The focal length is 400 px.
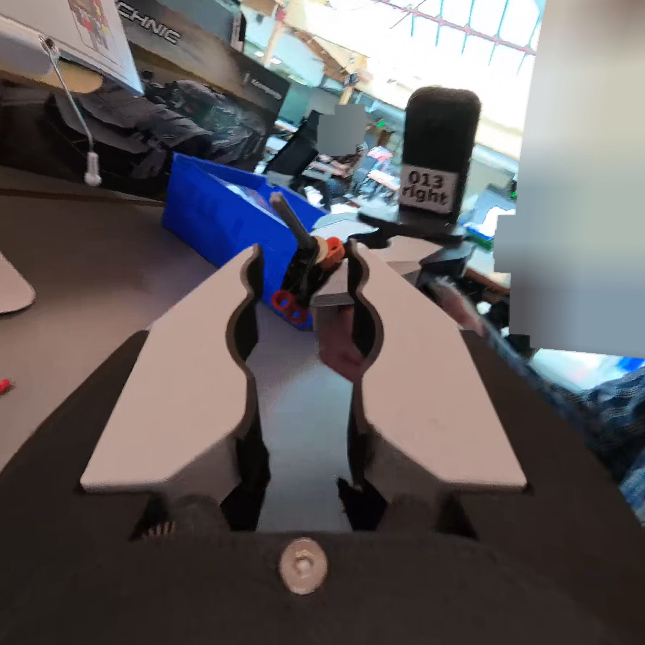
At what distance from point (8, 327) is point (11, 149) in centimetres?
34.8

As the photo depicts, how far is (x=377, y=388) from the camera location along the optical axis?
8.0 centimetres

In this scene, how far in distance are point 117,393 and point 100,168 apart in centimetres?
60.1

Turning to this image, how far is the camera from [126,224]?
496mm

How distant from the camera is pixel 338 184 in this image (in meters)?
4.279

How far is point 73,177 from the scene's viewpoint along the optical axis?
532mm

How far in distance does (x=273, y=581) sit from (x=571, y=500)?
45 millimetres

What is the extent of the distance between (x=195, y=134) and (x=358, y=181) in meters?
4.238

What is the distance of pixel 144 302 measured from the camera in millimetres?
370

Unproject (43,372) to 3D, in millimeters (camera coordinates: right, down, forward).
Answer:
(-180, 30, 252)

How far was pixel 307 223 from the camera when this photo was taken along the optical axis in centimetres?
65.2

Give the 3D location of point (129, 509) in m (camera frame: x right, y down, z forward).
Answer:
(-0.029, 0.027, 0.060)

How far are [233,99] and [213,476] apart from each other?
67.1 centimetres

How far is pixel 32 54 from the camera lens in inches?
9.17

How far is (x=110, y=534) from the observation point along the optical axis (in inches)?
2.26

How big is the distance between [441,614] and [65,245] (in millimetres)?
452

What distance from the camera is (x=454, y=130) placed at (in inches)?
9.34

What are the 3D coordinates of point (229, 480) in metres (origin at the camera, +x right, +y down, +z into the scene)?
(-0.017, 0.028, 0.074)
